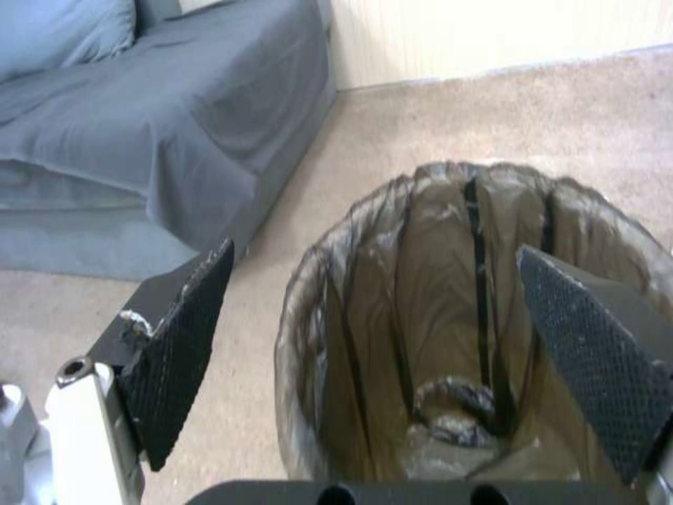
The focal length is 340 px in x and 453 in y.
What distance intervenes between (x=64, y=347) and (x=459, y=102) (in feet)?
3.508

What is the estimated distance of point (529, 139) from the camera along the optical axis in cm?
77.4

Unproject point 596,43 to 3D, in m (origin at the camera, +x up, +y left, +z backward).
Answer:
(0.439, -0.708, -0.947)

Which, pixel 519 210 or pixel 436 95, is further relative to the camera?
pixel 436 95

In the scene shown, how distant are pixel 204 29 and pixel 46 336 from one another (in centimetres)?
66.8

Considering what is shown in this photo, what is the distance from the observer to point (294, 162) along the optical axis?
36.72 inches

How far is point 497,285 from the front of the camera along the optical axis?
0.314 m

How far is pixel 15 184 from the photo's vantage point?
678mm

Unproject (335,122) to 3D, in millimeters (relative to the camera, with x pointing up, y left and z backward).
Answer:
(319, 12, -1093)

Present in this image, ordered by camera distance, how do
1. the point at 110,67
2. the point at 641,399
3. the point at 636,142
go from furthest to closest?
the point at 110,67 → the point at 636,142 → the point at 641,399

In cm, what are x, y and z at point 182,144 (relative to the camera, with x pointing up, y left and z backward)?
(13.2, 24.6, -53.6)

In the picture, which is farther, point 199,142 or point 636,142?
point 636,142

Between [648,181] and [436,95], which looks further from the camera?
[436,95]

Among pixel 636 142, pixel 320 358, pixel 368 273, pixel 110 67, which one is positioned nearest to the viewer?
pixel 320 358

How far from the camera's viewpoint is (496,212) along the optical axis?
284 millimetres

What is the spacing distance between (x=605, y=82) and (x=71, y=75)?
136.1cm

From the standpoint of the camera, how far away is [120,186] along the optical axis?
579 mm

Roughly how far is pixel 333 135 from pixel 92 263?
683 millimetres

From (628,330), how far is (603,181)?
70.7 cm

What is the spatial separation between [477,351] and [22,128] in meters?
0.832

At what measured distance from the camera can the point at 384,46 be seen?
112.1 cm

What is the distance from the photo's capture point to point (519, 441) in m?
0.360

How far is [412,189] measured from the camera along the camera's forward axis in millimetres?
296
